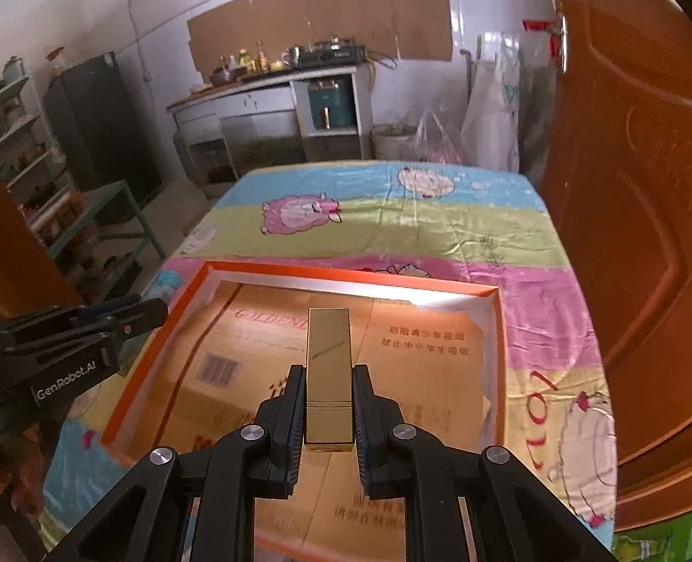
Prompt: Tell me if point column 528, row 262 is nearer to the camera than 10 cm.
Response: No

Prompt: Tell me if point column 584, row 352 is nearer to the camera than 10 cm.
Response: No

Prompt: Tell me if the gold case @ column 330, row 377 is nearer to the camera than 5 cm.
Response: No

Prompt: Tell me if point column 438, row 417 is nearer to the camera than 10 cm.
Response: No

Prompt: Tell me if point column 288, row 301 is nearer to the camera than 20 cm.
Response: No

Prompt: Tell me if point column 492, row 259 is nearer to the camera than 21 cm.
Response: No

